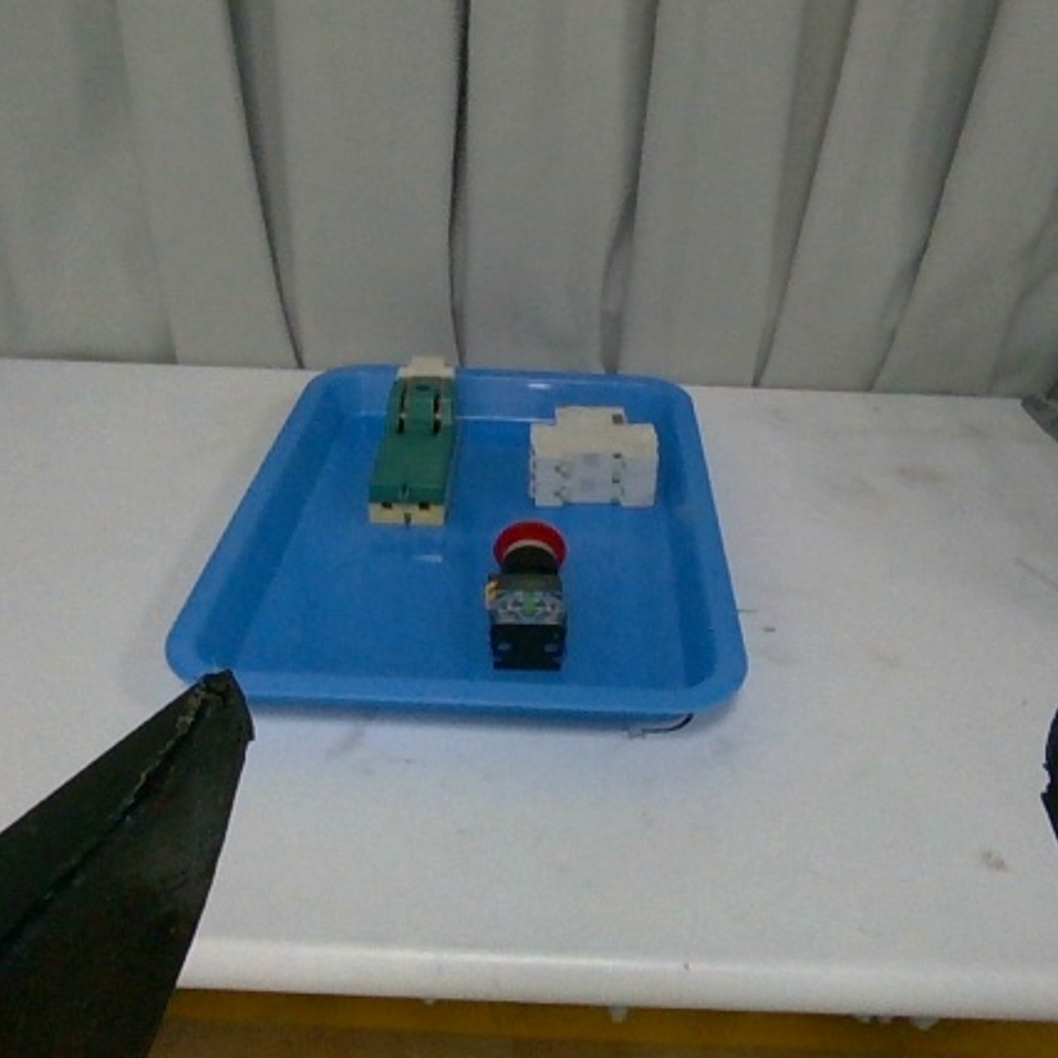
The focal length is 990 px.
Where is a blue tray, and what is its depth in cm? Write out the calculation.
Location: (283, 615)
Edges: (229, 526), (723, 558)
Size in the image = √((723 − 229)² + (558 − 526)²) = 495 px
Physical size ≈ 26.2 cm
Distance = focal length × physical size ÷ size in the image = 990 × 26.2 ÷ 495 = 52.4 cm
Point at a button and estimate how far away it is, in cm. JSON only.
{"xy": [531, 598], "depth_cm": 47.6}
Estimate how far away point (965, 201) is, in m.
0.65
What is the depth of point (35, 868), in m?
0.07
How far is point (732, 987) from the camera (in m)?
0.35
